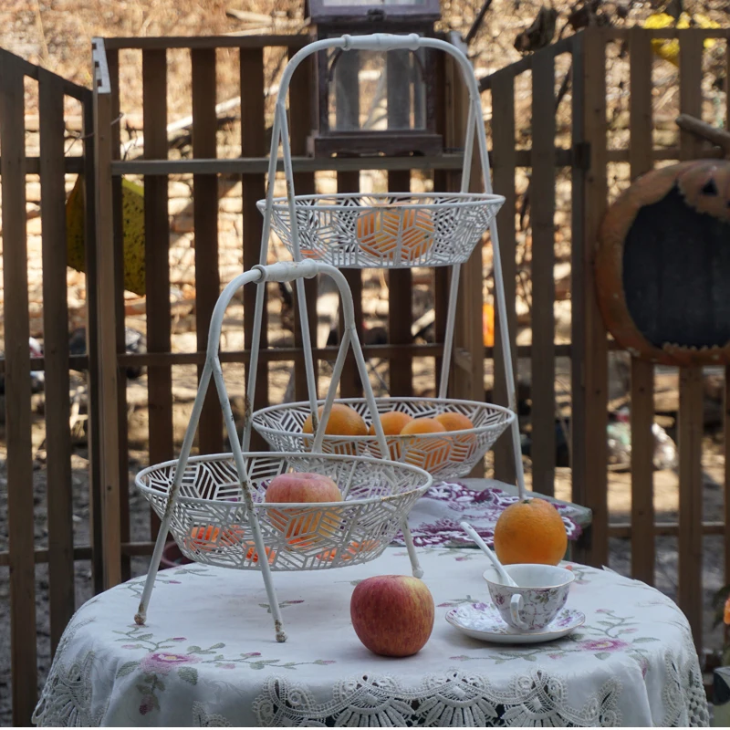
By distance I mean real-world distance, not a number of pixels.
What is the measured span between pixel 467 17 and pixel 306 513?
491cm

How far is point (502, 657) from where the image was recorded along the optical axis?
1.27 metres

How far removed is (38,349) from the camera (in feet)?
18.3

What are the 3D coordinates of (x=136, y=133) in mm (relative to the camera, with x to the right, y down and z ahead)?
(-1161, -1175, 5395)

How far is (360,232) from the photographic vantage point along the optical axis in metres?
1.88

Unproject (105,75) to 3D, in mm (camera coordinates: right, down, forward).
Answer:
(-690, -770, 2822)

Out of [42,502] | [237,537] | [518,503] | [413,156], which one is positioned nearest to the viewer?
[237,537]

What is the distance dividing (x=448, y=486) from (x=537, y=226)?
44.8 inches

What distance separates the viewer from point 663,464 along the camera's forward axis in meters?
5.34

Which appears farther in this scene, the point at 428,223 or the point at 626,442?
the point at 626,442

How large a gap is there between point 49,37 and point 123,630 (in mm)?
5693

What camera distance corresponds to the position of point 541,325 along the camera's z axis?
3141 millimetres

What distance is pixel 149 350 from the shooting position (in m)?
3.18

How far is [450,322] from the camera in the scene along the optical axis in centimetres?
238

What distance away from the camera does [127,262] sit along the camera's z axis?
317 cm

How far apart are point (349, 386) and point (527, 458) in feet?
7.89

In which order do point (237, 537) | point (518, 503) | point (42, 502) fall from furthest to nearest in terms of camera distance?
point (42, 502) > point (518, 503) > point (237, 537)

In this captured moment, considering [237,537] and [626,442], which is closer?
[237,537]

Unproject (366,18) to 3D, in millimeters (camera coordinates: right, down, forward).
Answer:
(4, -891, 2732)

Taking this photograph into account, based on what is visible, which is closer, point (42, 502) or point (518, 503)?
point (518, 503)

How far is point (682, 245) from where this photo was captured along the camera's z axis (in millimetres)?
2973

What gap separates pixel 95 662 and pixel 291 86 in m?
2.27

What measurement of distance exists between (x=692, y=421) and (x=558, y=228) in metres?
2.88
